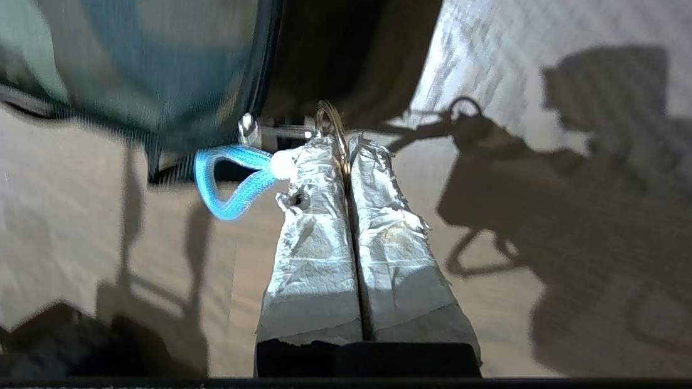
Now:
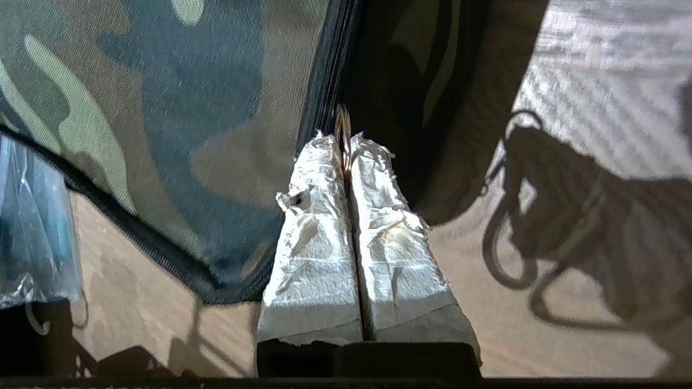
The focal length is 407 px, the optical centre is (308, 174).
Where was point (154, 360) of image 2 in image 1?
[78, 313]
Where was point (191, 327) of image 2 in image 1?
[119, 266]
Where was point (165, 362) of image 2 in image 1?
[92, 311]
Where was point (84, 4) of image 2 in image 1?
out of view
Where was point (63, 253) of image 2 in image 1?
out of view
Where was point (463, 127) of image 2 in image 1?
[393, 7]
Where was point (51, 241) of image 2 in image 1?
out of view
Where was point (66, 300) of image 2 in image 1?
out of view
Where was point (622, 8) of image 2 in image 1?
out of view
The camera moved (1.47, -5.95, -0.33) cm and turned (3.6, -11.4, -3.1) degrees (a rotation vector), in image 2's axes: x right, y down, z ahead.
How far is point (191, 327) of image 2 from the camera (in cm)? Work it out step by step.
Match in image 1: (119, 266)
Lens distortion: small
Corrected for the turn = (119, 266) rotated by (-3.6, 11.4, 3.1) degrees = (203, 278)
Parallax in y = 278 - 327 = -49 px
Pixels from centre = 278 - 174 = 104 px
Depth = (focal length * move down - pixels from centre * move ahead) / parallax = (407 * (-5.95) - 104 * (-0.33)) / (-49) = (-2421.65 - (-34.32)) / (-49) = -2387.33 / (-49) = 48.7 cm
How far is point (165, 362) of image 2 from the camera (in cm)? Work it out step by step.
Match in image 1: (92, 311)
Lens distortion: small
Corrected for the turn = (92, 311) rotated by (-3.6, 11.4, 3.1) degrees = (177, 318)
Parallax in y = 318 - 362 = -44 px
Pixels from centre = 318 - 174 = 144 px
Depth = (focal length * move down - pixels from centre * move ahead) / parallax = (407 * (-5.95) - 144 * (-0.33)) / (-44) = (-2421.65 - (-47.52)) / (-44) = -2374.13 / (-44) = 54.0 cm
